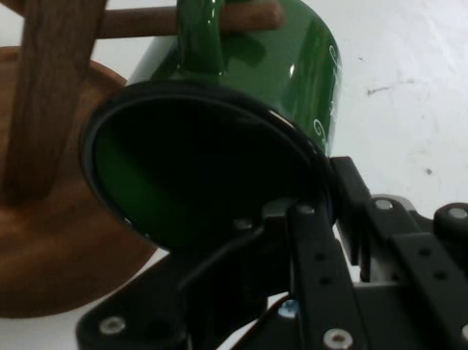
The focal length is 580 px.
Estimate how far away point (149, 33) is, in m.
0.176
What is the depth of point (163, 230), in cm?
21.8
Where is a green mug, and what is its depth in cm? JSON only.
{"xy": [217, 130], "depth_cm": 21.9}
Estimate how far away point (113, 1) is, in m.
0.368
